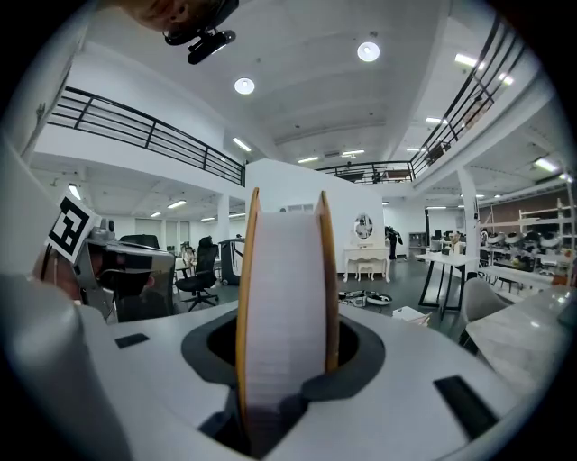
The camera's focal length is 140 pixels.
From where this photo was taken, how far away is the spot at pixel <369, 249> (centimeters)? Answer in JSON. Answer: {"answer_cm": 251.6}
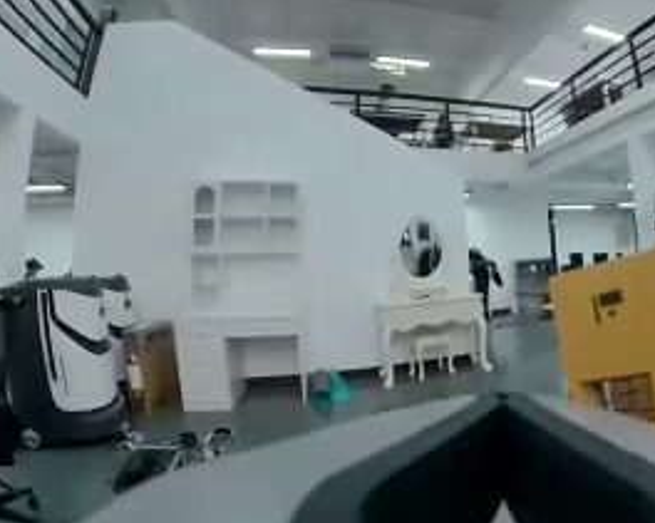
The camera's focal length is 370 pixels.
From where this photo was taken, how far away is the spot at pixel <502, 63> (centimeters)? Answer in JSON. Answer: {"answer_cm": 585.8}
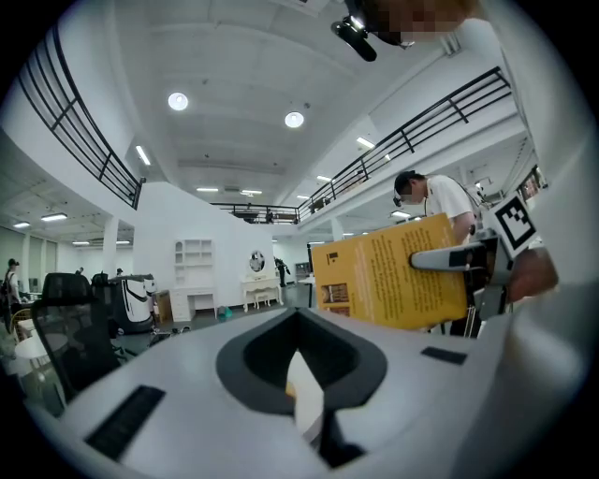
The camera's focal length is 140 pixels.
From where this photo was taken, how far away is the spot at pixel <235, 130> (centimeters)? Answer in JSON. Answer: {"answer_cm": 399.0}
